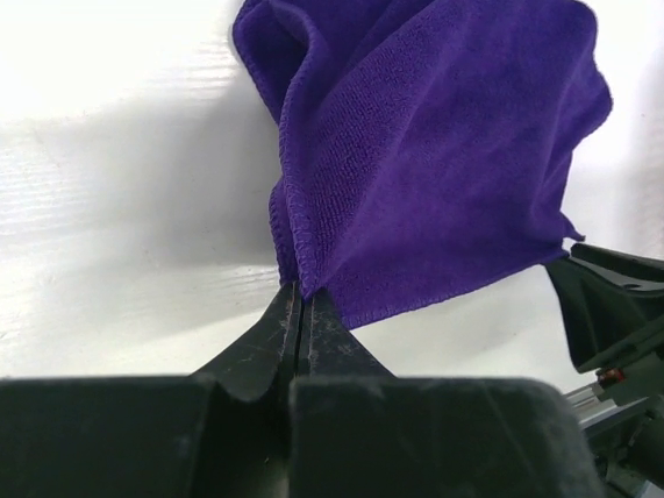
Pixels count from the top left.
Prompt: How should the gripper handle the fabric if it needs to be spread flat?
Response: Pinch it firmly by an edge or corner, lift it gently and pull slowly so the folds open out.

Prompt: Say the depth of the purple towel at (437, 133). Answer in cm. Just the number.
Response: 23.7

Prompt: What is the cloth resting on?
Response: The cloth is lying on a white surface.

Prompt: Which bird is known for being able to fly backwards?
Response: The hummingbird can fly backwards.

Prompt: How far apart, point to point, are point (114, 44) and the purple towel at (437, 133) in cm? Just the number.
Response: 15.8

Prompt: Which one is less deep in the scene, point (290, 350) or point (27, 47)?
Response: point (290, 350)

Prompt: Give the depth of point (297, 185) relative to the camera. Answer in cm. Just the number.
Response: 15.6

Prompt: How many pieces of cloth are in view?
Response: Just one.

